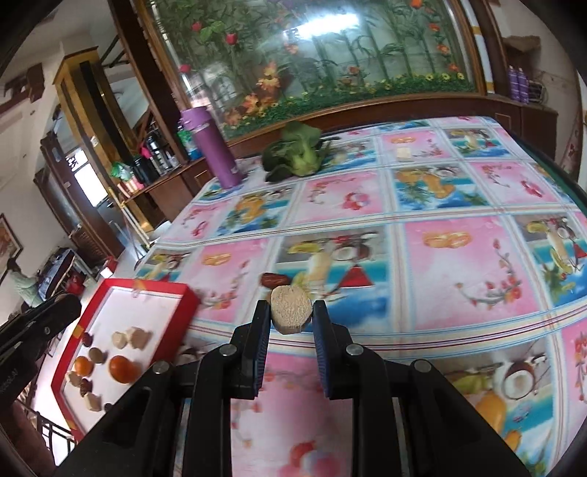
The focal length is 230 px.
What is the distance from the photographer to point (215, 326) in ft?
0.715

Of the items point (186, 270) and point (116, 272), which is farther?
point (116, 272)

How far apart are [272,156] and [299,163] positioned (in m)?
0.050

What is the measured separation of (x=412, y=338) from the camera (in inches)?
5.52

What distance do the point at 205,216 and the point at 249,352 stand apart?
1.383 ft

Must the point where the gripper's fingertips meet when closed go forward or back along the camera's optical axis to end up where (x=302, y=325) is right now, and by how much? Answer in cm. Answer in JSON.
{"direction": "back", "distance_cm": 1.8}

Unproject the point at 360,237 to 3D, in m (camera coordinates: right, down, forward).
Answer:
(0.075, -0.012, 0.238)

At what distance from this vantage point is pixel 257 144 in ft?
4.148

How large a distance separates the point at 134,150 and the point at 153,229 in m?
0.831

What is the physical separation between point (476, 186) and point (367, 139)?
278 millimetres

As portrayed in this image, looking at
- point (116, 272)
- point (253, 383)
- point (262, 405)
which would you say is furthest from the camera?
point (116, 272)

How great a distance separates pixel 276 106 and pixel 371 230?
48.62 inches

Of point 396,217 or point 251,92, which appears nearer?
point 396,217

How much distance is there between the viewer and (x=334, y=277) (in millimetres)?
212

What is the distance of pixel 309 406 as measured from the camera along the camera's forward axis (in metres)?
0.130

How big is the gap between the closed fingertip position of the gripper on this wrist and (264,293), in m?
0.104

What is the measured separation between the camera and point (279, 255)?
10.46 inches

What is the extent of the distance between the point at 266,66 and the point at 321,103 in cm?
39.5

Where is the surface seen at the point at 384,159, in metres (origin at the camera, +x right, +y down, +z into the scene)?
(0.166, -0.158, 0.357)

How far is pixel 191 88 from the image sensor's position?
1.119 m

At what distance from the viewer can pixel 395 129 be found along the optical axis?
421 millimetres

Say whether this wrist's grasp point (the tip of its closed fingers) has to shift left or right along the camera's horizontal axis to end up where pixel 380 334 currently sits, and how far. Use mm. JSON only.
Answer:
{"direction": "right", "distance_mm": 67}

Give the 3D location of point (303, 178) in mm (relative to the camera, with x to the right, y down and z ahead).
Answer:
(23, -128, 405)

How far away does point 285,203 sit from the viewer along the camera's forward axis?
0.357 meters

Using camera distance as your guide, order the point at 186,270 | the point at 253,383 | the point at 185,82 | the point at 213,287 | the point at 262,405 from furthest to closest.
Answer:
the point at 185,82, the point at 186,270, the point at 213,287, the point at 262,405, the point at 253,383

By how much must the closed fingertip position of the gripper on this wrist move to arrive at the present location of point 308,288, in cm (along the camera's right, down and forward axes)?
(1.5, 0.3, 8.5)

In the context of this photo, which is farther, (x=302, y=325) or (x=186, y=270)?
(x=186, y=270)
